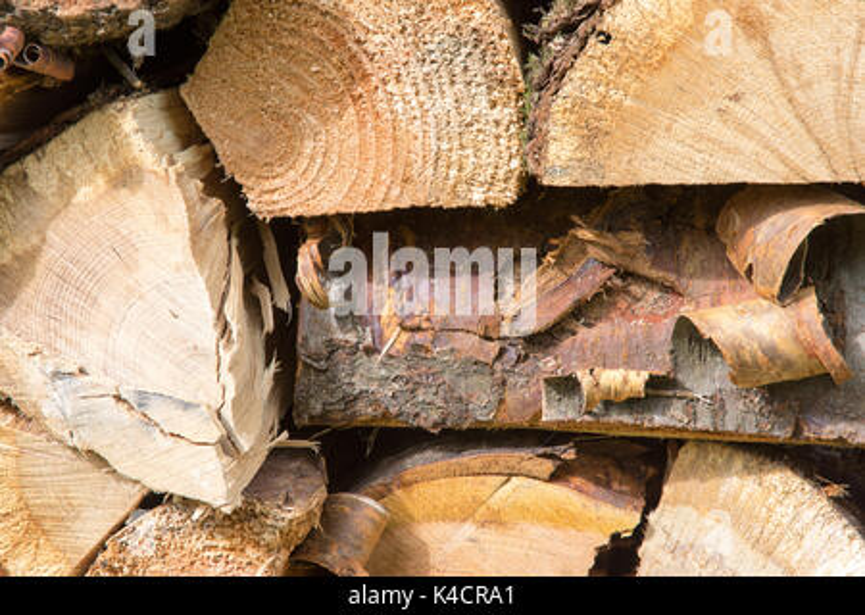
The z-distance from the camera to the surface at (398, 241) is 53 cm.
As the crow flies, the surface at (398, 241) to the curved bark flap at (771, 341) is 15 cm.
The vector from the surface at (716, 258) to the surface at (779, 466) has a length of 9 cm.
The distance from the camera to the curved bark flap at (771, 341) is 48 cm.
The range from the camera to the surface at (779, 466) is 53 cm.
